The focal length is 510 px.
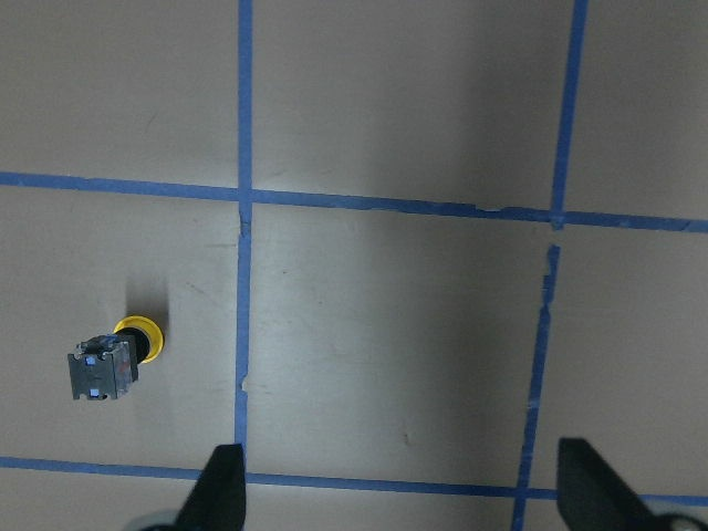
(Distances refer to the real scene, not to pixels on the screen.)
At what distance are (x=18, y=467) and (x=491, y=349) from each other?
16.24 inches

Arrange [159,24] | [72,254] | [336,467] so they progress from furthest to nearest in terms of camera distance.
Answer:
[336,467] > [72,254] > [159,24]

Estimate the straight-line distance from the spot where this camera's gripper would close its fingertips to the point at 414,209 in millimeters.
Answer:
259

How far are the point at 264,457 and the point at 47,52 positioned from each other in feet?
1.17

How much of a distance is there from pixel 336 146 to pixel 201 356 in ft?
0.66

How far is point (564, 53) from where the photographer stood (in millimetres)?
375

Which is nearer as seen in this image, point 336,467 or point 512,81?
point 512,81

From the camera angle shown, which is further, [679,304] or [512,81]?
[679,304]

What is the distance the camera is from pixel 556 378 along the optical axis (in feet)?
1.40

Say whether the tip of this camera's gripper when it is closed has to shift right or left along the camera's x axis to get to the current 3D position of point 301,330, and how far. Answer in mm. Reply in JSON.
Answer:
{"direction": "left", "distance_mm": 57}

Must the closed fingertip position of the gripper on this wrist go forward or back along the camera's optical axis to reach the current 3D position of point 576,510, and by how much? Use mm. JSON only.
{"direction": "back", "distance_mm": 28}

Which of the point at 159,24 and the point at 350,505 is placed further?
the point at 350,505

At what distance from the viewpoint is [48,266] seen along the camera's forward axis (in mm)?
401

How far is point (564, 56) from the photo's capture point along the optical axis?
1.231 feet

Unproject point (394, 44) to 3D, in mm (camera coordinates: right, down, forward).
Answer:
(27, -162, 372)

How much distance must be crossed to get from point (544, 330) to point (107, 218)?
356 mm

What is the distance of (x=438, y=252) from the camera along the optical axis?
40.3cm

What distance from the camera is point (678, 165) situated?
0.39m

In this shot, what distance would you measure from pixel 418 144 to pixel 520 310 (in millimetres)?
155

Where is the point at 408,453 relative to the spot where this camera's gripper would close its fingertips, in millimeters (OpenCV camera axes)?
(32, 100, 277)

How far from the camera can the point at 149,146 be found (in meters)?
0.38

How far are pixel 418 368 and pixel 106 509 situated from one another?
0.975 ft

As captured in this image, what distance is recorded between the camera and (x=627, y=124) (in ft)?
1.26

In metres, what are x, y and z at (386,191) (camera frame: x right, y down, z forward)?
(0.023, -0.058, 0.393)

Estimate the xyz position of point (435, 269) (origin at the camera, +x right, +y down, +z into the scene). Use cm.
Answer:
(6.2, 0.1, 40.6)

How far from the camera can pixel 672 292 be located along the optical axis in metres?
0.41

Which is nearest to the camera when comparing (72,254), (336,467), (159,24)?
(159,24)
